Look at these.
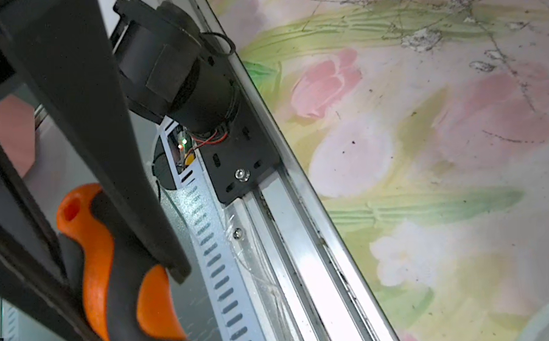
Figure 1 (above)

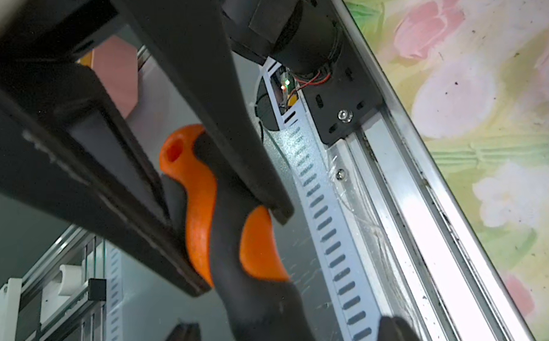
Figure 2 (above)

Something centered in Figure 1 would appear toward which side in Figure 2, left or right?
right
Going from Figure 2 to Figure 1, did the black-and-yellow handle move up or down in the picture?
down
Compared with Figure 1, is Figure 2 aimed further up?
no
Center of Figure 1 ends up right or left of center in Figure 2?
right
